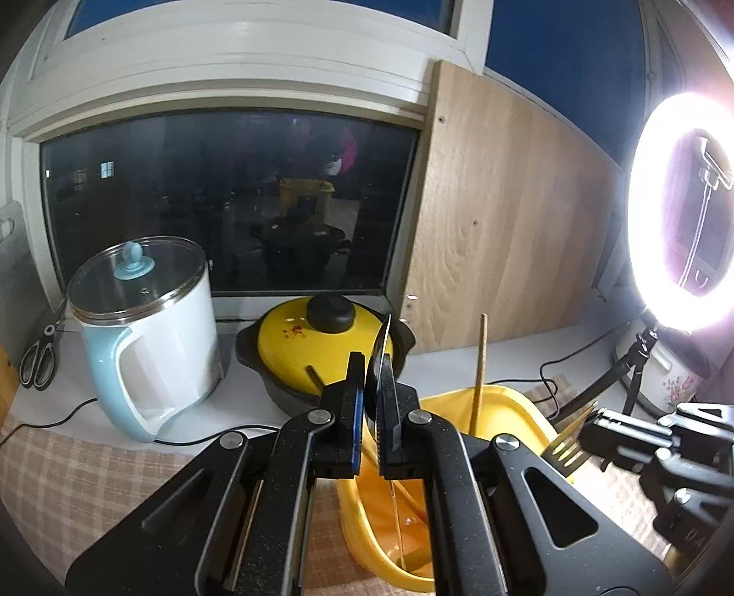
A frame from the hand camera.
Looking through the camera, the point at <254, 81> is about 23.1 cm away.
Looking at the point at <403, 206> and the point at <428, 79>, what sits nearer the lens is the point at <428, 79>.
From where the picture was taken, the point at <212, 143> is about 29.8 cm away.
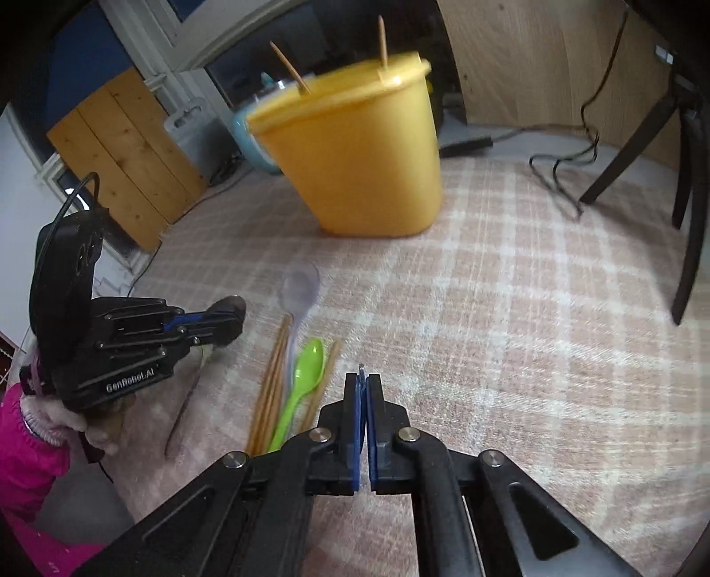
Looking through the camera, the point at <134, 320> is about 15.6 cm away.
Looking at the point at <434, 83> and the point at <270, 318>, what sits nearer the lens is the point at <270, 318>.
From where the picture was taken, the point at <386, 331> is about 19.3 cm away.
